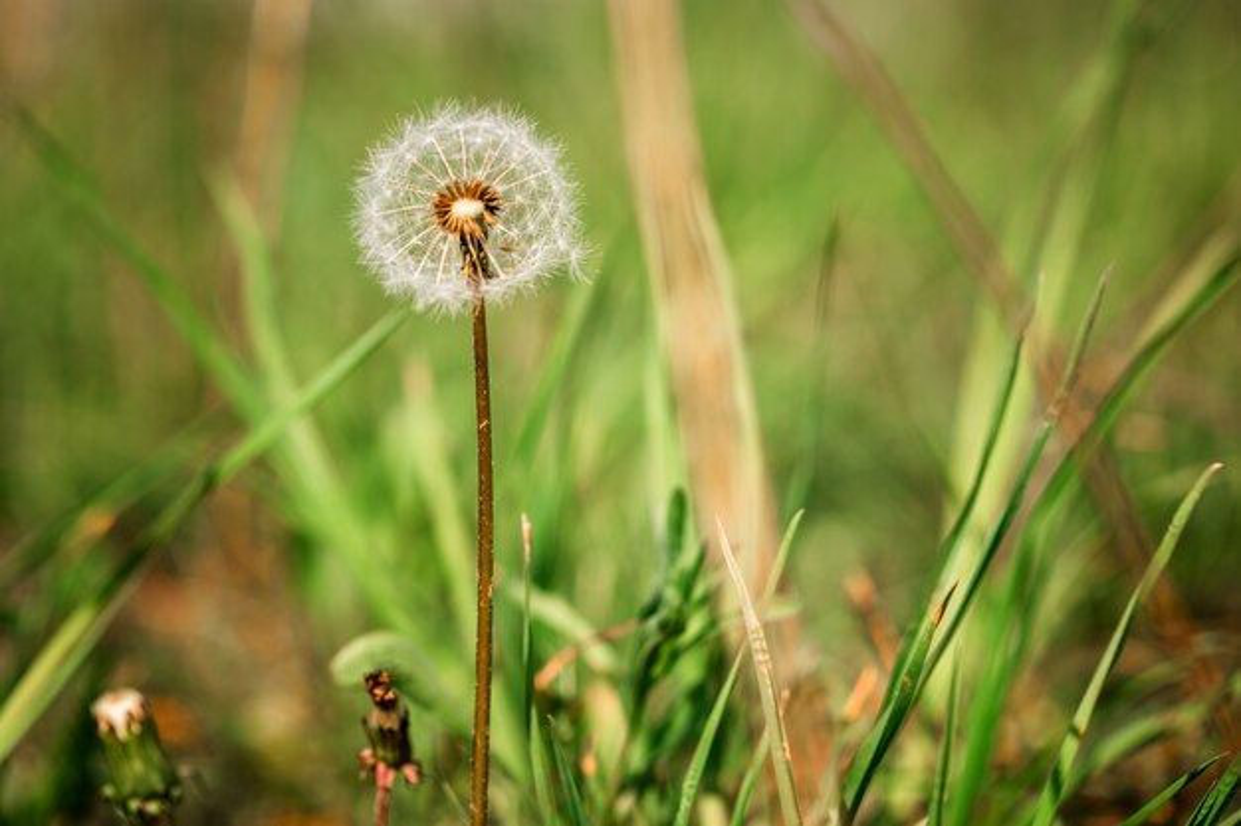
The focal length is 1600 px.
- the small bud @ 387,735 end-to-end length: 2.3 centimeters
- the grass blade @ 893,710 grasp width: 0.4 centimeters
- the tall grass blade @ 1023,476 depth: 31.4 centimeters
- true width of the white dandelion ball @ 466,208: 4.1 centimeters
